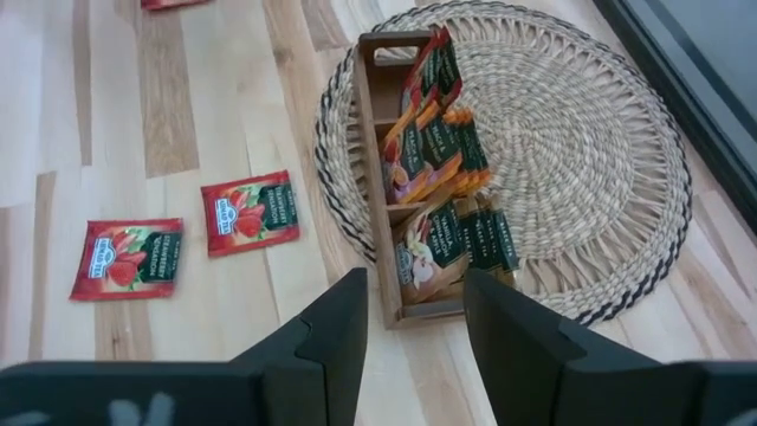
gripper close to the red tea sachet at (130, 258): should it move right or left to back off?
right
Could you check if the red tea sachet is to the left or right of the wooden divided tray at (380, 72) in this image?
left
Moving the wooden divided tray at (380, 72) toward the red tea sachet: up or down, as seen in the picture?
down
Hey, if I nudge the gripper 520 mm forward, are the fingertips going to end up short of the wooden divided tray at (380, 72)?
no
